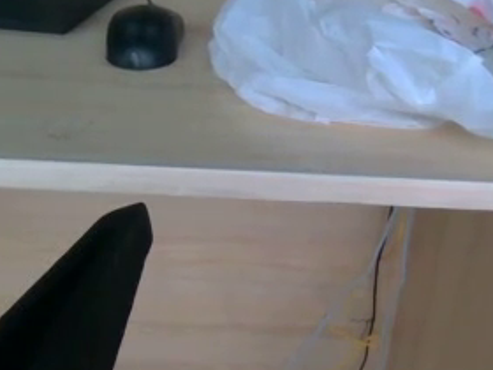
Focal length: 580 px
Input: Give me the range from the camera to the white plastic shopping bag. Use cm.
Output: 29.9 centimeters
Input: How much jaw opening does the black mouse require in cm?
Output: 5.3 centimeters
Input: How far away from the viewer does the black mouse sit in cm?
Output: 41.9 centimeters
